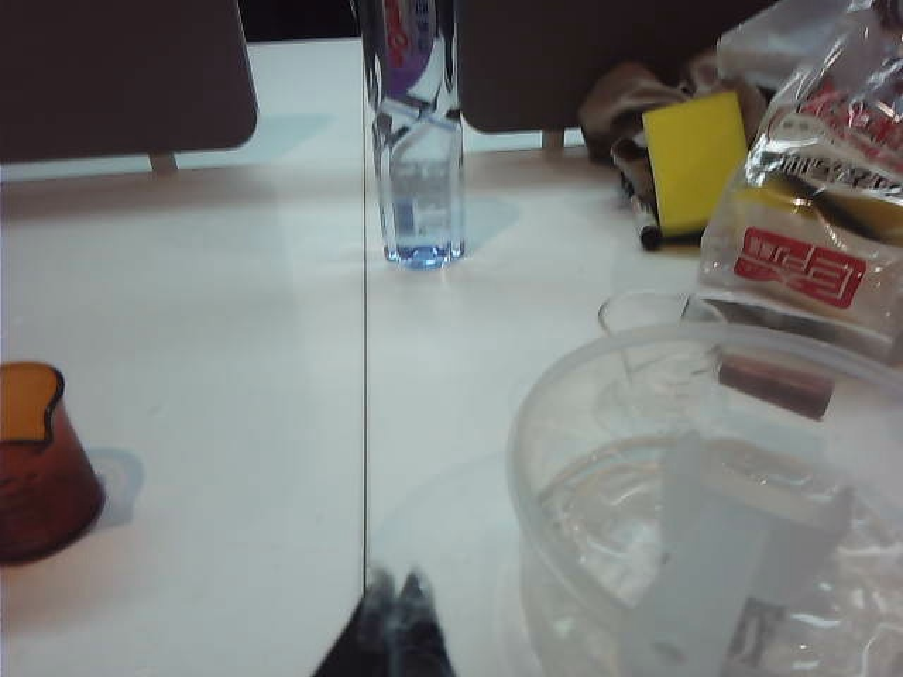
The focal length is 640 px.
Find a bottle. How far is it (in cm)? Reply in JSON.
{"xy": [409, 34], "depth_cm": 37.8}
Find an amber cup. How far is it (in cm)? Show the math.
Location: (51, 492)
Endpoints: (51, 367), (51, 552)
Size in the image = 552 - 367 = 185 px
Real size: about 7.6 cm
Distance from the camera = focal length * real size / size in the image = 640 * 7.6 / 185 = 26.3 cm
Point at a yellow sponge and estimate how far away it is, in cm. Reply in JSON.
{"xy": [694, 137], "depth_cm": 48.0}
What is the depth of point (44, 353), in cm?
38.8
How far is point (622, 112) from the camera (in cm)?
56.7
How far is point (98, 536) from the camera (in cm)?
27.4
